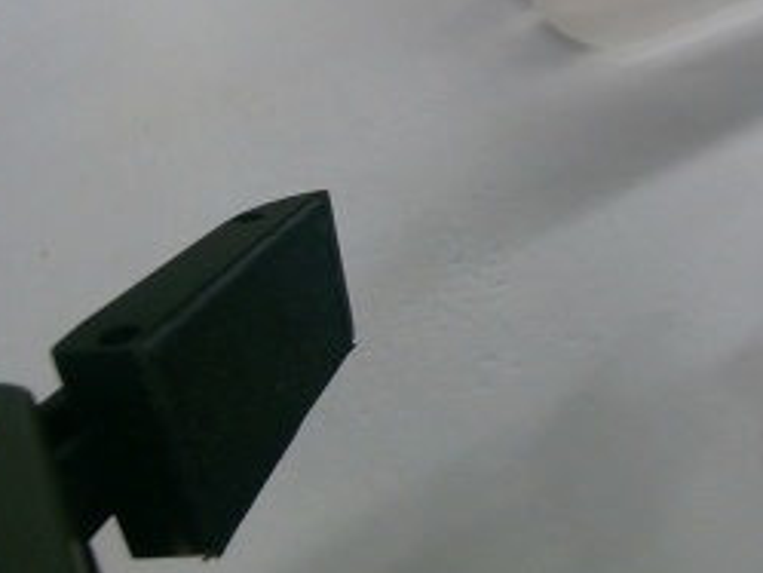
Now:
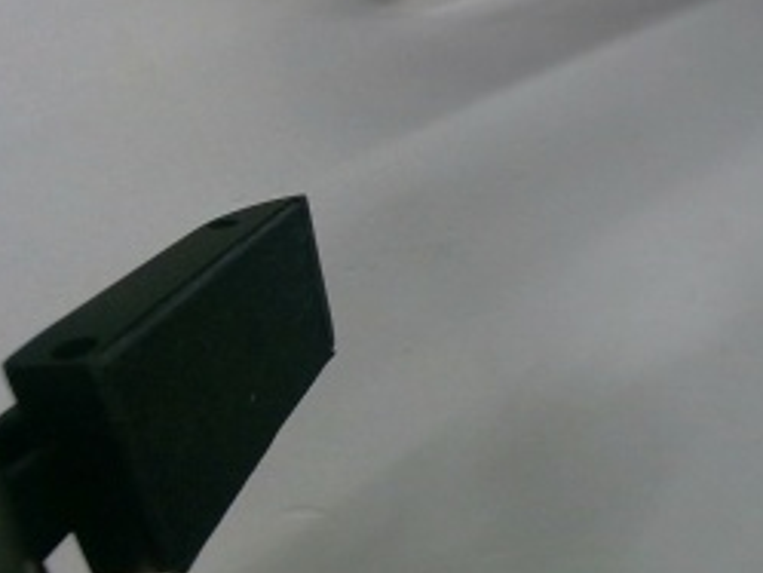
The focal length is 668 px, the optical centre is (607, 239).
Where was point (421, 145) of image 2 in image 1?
[626, 205]
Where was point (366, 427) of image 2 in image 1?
[593, 510]
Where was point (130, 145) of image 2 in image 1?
[350, 201]
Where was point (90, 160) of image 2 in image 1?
hidden
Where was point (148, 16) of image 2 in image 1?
[358, 69]
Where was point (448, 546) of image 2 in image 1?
out of view
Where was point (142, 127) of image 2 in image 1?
[360, 182]
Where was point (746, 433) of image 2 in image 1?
out of view
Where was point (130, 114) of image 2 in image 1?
[348, 170]
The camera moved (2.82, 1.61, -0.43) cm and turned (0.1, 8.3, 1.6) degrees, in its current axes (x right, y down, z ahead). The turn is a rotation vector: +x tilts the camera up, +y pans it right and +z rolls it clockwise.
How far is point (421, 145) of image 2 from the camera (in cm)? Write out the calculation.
Match in image 1: (626, 205)
Lens distortion: small
Corrected for the turn = (626, 205) rotated by (-0.1, -8.3, -1.6) degrees = (528, 207)
Shift in x = 528 - 421 = 107 px
Pixels from centre = 528 - 607 = -79 px
Depth = (focal length × move right - pixels from centre × move ahead) / shift = (668 × 2.82 - (-79) × (-0.43)) / 107 = (1883.76 - 33.97) / 107 = 1849.79 / 107 = 17.3 cm
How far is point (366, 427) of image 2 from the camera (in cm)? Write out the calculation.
Match in image 1: (593, 510)
Lens distortion: small
Corrected for the turn = (593, 510) rotated by (-0.1, -8.3, -1.6) degrees = (503, 517)
Shift in x = 503 - 366 = 137 px
Pixels from centre = 503 - 607 = -104 px
Depth = (focal length × move right - pixels from centre × move ahead) / shift = (668 × 2.82 - (-104) × (-0.43)) / 137 = (1883.76 - 44.72) / 137 = 1839.04 / 137 = 13.4 cm
